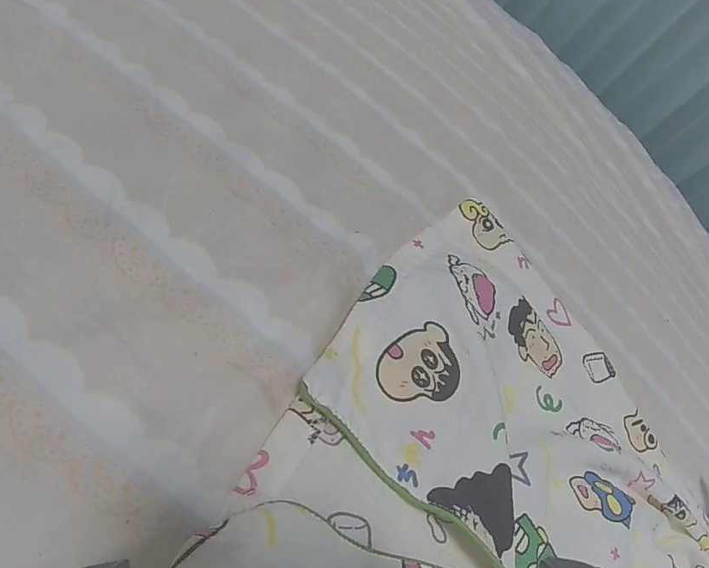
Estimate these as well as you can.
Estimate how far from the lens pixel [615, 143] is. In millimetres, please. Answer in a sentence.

Pixel [615, 143] is at a depth of 836 millimetres.

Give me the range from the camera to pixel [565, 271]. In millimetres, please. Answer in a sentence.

From the lens, pixel [565, 271] is about 385 millimetres away.

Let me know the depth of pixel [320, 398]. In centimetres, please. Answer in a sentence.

Pixel [320, 398] is at a depth of 18.0 centimetres.

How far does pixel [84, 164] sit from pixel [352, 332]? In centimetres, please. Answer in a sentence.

A string stretched from pixel [352, 332] to pixel [84, 164] would measure 14.9 centimetres.

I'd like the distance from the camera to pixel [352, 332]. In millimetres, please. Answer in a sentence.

The camera sees pixel [352, 332] at a depth of 207 millimetres.

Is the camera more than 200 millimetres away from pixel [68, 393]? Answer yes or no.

No

